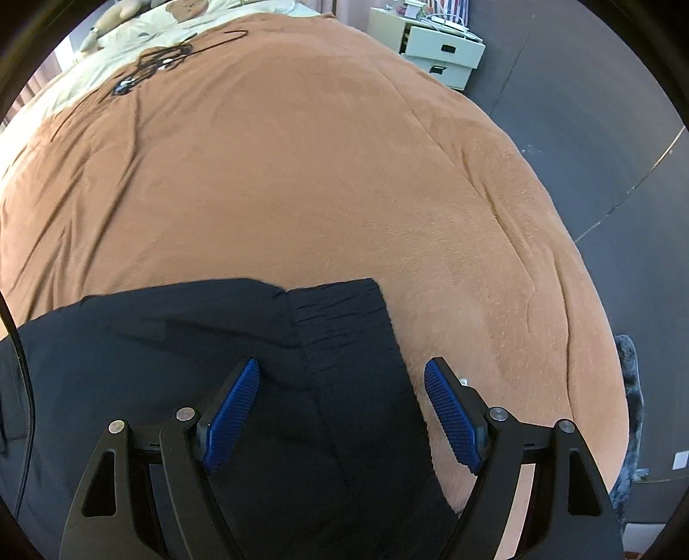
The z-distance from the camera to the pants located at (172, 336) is 11.0 centimetres.
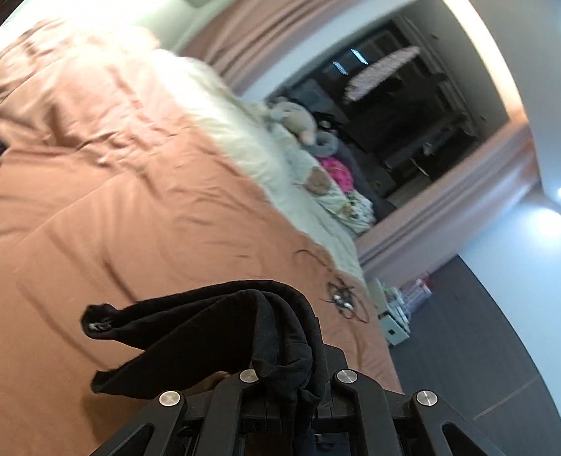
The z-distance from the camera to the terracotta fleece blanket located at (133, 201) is 45.6 centimetres.
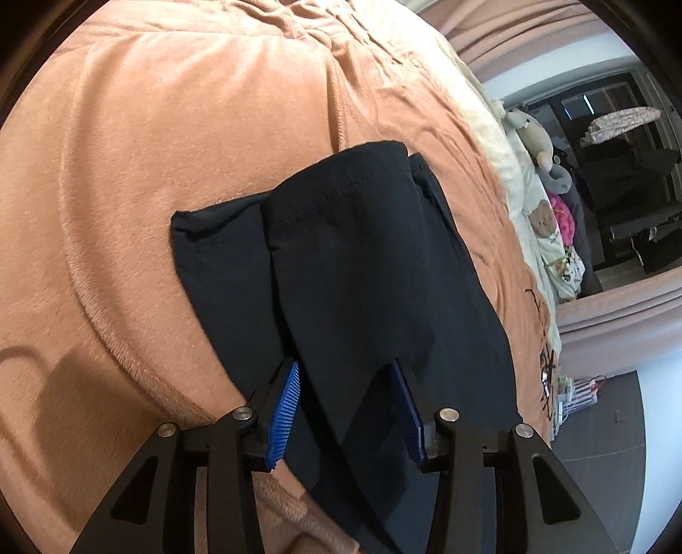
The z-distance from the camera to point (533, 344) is 41.2 centimetres.
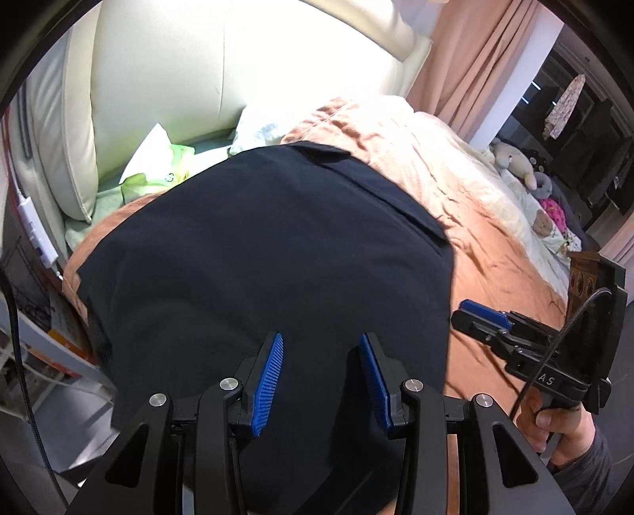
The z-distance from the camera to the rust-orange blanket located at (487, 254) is 56.7 centimetres.
